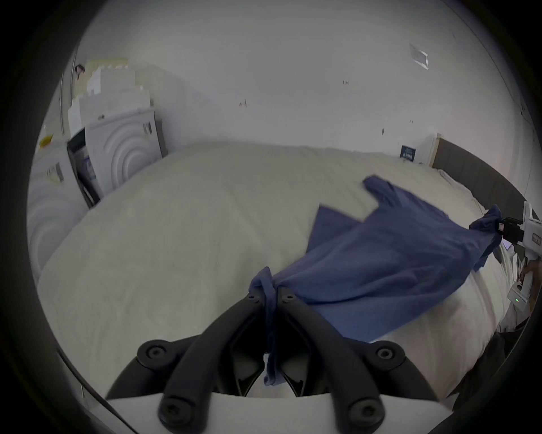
Q: need distance the spot at pixel x=341, y=107 to the spot at pixel x=131, y=209
(Unit: cm) Leave out the unit.
A: 117.3
Q: Find the distance between the spot at pixel x=131, y=209 and the camera. (Unit: cm) Leave out the unit.
A: 33.6
Q: Distance of the spot at pixel x=348, y=188 from the lens in cm? Leave out the unit.
A: 43.4
Q: Say the depth of the spot at pixel x=341, y=107. (Unit: cm) Leave out the unit.
A: 80.2
